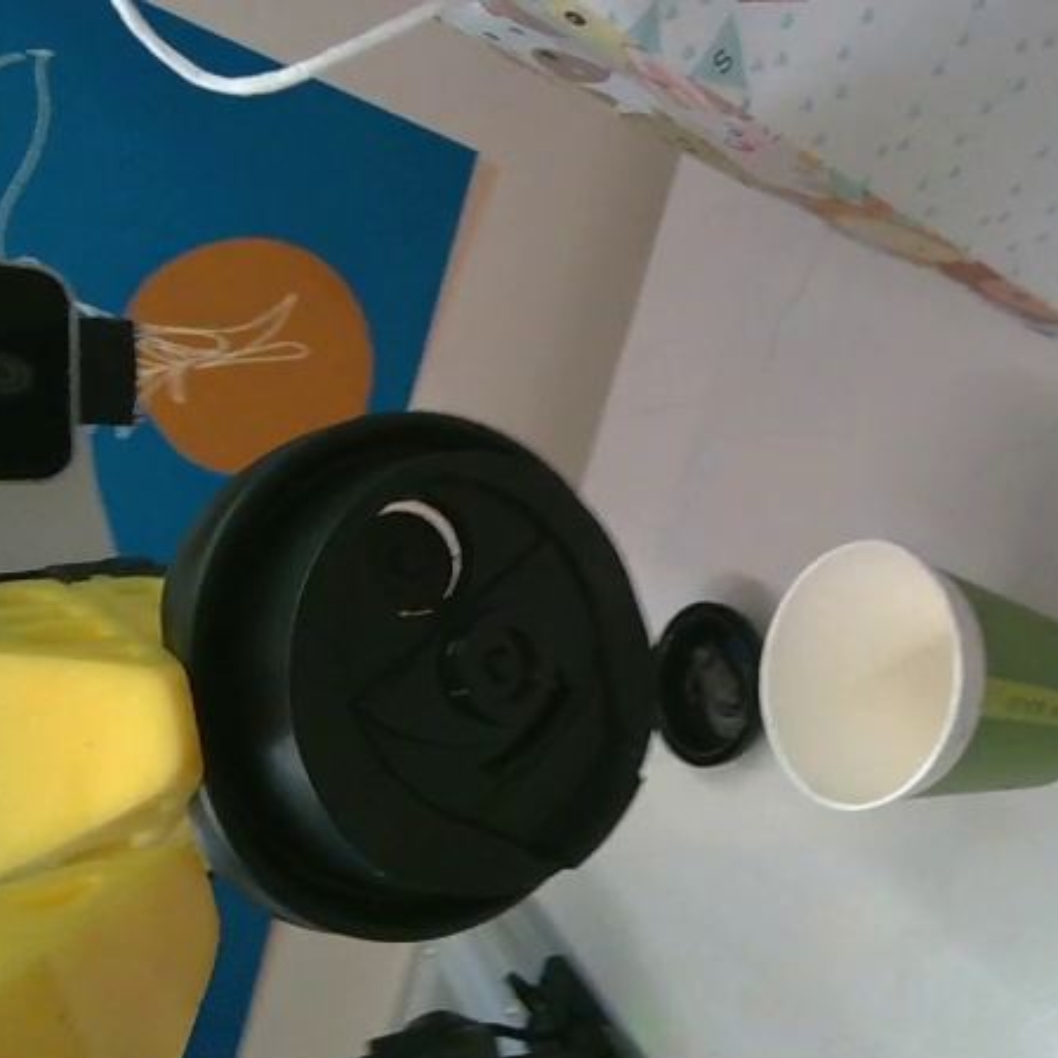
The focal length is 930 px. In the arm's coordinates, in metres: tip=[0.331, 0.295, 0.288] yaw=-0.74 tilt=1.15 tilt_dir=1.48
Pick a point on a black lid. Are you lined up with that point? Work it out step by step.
Black lid: pixel (408, 635)
Where the gripper would land if lowered vertically: right of the image
Gap right in the image ≈ -0.055 m
Gap up in the image ≈ 0.038 m
Image right, in the arm's axes = (cos(yaw), sin(yaw)) = (cos(-0.74), sin(-0.74)) = (0.738, -0.674)
Image up, in the arm's axes = (-sin(yaw), cos(yaw)) = (0.674, 0.738)
Move = gap right * image right + gap up * image up = -0.055 * (0.738, -0.674) + 0.038 * (0.674, 0.738) = (-0.015, 0.065) m
New position = tip + move = (0.331, 0.295) + (-0.015, 0.065) = (0.316, 0.360) m
Length of the move = sqrt((-0.015)^2 + 0.065^2) = 0.067 m
Lined up (within 0.02 m)? 0.067 >= 0.02, so no
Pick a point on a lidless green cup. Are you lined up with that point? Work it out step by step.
Lidless green cup: pixel (910, 682)
Where the gripper would land if lowered vertically: right of the image
Gap right in the image ≈ -0.156 m
Gap up in the image ≈ 0.081 m
Image right, in the arm's axes = (cos(yaw), sin(yaw)) = (cos(-0.74), sin(-0.74)) = (0.738, -0.674)
Image up, in the arm's axes = (-sin(yaw), cos(yaw)) = (0.674, 0.738)
Move = gap right * image right + gap up * image up = -0.156 * (0.738, -0.674) + 0.081 * (0.674, 0.738) = (-0.061, 0.165) m
New position = tip + move = (0.331, 0.295) + (-0.061, 0.165) = (0.270, 0.460) m
Length of the move = sqrt((-0.061)^2 + 0.165^2) = 0.176 m
Lined up (within 0.02 m)? 0.176 >= 0.02, so no
